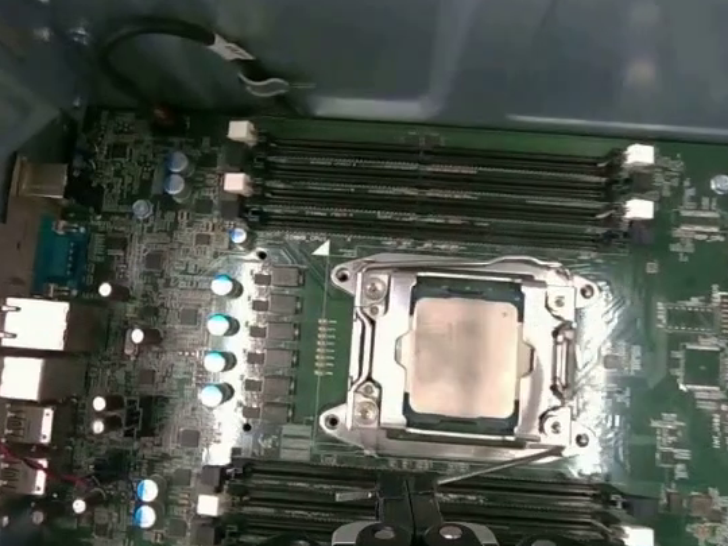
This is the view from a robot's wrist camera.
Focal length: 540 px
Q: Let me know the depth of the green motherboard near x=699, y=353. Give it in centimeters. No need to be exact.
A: ~20 cm
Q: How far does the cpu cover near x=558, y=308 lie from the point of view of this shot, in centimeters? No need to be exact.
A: ~20 cm
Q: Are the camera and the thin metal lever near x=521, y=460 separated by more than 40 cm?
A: No
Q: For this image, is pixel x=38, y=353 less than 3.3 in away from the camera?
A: No
